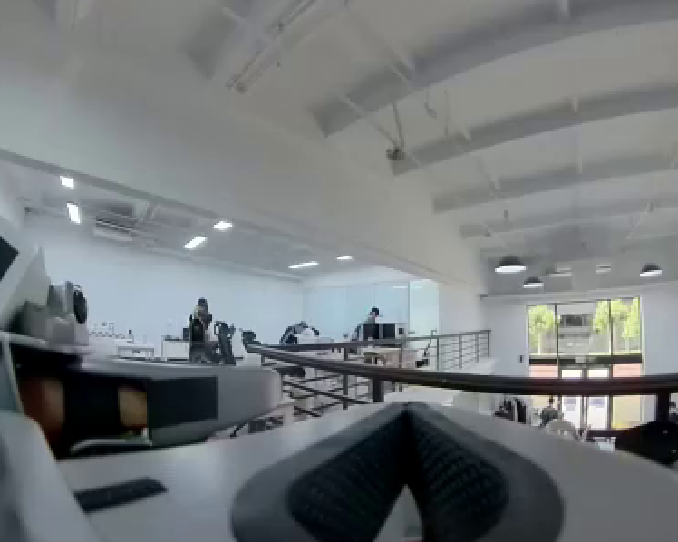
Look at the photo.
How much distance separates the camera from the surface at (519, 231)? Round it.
Approximately 5.0 m.
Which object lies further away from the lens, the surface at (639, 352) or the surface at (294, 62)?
The surface at (639, 352), I'd say.
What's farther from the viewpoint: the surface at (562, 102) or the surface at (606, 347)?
The surface at (606, 347) is deeper.
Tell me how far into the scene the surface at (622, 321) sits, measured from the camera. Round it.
Somewhere near 4.3 m.
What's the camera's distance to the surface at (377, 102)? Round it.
2.6 m or so.
